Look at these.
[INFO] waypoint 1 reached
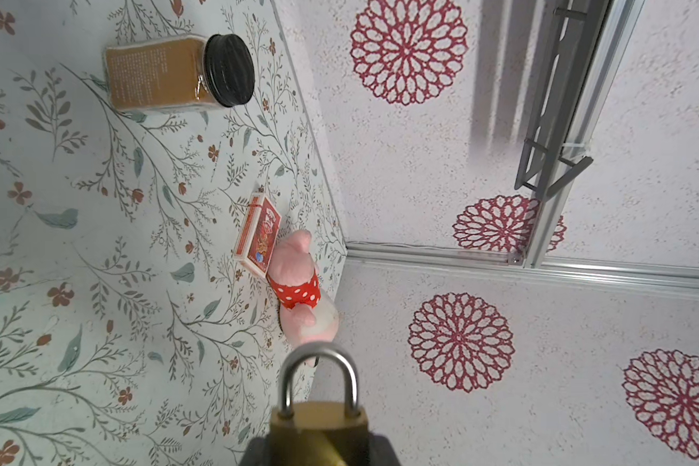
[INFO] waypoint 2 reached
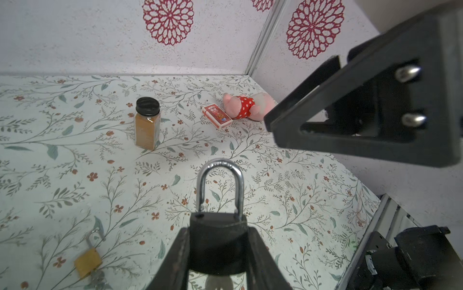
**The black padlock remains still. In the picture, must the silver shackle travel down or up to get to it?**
down

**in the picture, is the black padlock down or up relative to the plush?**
down

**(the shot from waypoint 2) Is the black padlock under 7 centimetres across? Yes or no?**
yes

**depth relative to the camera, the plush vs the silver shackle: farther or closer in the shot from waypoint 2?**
farther

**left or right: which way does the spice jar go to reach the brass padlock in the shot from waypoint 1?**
right

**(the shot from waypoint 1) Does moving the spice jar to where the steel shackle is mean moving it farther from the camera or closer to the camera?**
closer

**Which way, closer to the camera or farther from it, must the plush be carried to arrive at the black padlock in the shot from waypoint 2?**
closer

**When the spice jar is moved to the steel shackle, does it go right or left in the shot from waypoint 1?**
right

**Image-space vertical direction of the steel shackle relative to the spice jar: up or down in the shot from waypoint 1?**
down

